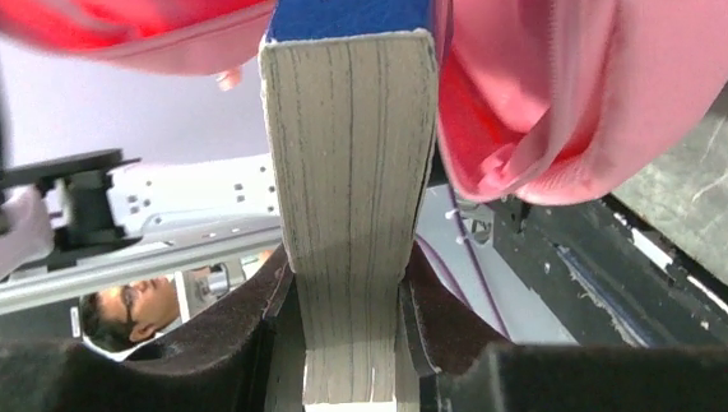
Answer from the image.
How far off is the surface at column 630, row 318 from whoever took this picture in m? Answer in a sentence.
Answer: From where the picture was taken, the surface at column 630, row 318 is about 0.342m away.
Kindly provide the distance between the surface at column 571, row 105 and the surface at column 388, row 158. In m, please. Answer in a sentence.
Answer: As the crow flies, the surface at column 571, row 105 to the surface at column 388, row 158 is 0.109m.
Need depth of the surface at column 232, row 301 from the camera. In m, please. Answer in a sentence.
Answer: Looking through the camera, the surface at column 232, row 301 is about 0.098m away.
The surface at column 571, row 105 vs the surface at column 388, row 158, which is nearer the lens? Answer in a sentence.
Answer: Of the surface at column 571, row 105 and the surface at column 388, row 158, the lower depth value goes to the surface at column 388, row 158.
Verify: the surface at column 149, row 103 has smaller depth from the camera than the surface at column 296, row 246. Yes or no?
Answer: No.
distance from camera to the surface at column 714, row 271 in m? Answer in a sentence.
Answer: The distance between the camera and the surface at column 714, row 271 comes out to 0.270m.
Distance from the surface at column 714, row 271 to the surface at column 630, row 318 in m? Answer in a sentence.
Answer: The segment joining the surface at column 630, row 318 and the surface at column 714, row 271 has a length of 0.081m.
